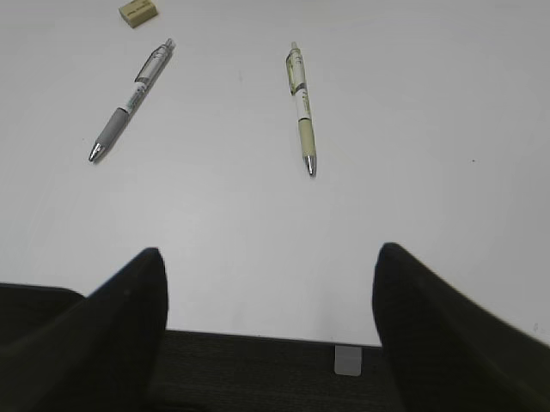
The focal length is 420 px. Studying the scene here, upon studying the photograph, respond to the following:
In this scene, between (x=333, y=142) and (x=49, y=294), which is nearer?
(x=49, y=294)

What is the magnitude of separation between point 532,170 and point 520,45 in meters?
0.140

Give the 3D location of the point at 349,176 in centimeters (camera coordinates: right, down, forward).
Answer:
(6.1, -1.2, 35.7)

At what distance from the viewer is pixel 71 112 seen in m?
0.384

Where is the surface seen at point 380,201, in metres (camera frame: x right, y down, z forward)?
(0.085, 0.009, 0.347)

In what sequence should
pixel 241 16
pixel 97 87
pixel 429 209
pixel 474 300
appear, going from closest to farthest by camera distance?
pixel 474 300 < pixel 429 209 < pixel 97 87 < pixel 241 16

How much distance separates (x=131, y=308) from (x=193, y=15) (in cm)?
40.1

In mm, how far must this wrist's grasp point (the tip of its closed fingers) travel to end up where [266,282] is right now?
203

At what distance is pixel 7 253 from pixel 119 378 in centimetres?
30.0

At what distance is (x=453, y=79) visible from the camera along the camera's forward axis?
1.308ft

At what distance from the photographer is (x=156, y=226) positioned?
1.111ft

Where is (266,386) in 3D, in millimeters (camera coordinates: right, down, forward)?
(-22, 432, 932)

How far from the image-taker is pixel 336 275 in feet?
1.054

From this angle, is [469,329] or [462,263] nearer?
[469,329]

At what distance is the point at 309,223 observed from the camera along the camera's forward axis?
0.339 metres

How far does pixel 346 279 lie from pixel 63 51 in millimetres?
344

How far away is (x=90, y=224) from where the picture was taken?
34.0 centimetres

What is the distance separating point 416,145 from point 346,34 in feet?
0.453

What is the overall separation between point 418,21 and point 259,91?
18.0cm

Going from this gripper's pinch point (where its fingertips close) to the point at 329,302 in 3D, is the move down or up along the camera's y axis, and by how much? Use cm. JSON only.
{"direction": "down", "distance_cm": 5.8}

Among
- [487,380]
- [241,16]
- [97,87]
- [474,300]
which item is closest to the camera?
[487,380]

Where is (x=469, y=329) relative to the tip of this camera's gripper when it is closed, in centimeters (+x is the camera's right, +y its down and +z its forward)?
(3.6, 0.0, -4.4)

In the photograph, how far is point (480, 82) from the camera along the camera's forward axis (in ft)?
1.301

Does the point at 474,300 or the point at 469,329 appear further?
the point at 474,300

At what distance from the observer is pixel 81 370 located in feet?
0.230

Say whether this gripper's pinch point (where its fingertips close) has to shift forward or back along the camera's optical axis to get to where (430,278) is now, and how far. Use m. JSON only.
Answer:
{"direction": "back", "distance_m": 0.023}

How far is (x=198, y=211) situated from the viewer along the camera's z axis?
34.4 cm
